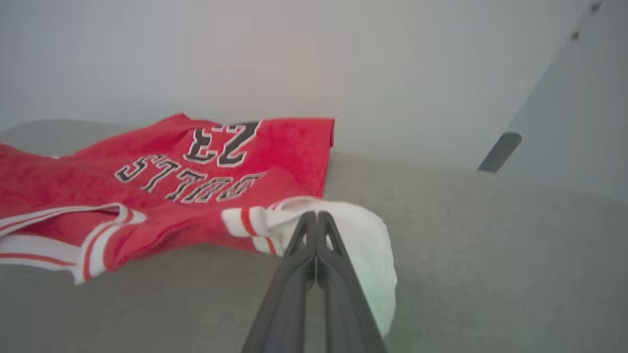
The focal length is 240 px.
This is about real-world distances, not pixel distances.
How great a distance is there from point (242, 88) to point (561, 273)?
0.521 m

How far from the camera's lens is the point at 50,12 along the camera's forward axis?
1.386ft

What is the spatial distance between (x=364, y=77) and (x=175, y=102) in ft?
1.332

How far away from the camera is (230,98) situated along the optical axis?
0.493 metres

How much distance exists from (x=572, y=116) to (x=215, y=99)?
2.222 feet

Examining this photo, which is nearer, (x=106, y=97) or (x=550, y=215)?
(x=550, y=215)

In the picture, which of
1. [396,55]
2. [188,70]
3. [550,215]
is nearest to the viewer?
[550,215]

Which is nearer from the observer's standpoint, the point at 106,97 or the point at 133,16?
the point at 133,16

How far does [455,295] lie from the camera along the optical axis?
0.704 ft

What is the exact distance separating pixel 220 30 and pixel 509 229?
488mm

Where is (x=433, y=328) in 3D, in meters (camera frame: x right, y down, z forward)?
(0.098, 0.125, 0.199)

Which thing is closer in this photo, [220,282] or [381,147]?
[220,282]

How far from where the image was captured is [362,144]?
0.512m

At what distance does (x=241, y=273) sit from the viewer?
0.228 meters

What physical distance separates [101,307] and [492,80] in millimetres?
557

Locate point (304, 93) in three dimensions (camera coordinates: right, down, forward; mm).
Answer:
(-16, -154, 449)

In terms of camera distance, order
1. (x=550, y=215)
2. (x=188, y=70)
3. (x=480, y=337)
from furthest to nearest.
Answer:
(x=188, y=70) → (x=550, y=215) → (x=480, y=337)

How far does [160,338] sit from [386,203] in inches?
9.80

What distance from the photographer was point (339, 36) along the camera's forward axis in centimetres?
36.5

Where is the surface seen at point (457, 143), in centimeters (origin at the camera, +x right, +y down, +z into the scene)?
(27.3, -6.3, 46.0)

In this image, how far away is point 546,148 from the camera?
48.3cm

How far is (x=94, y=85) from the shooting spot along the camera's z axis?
0.540 meters

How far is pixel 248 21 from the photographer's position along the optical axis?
0.375 metres
